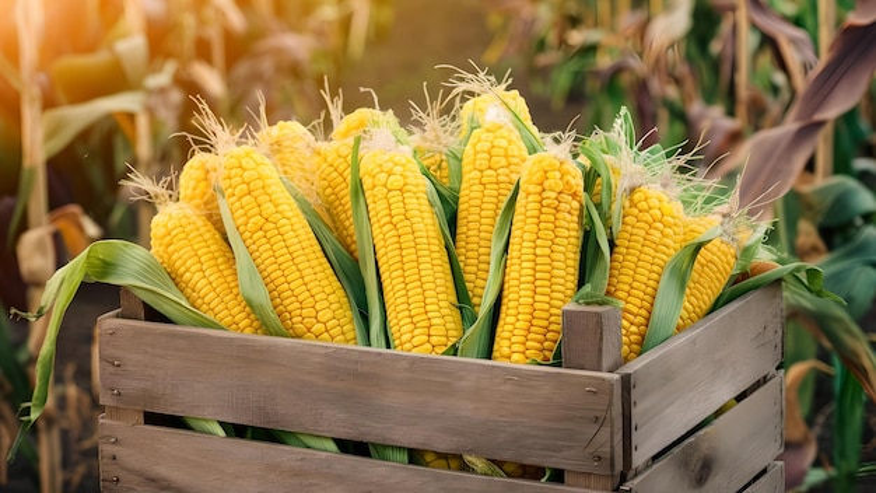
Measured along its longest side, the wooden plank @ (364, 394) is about 0.3 metres.
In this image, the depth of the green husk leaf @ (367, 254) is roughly 1.4 metres.
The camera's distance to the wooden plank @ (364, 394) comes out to 1.3 metres.
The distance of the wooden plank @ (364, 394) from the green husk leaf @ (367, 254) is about 0.1 metres.
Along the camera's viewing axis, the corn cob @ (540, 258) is 1.3 metres out.
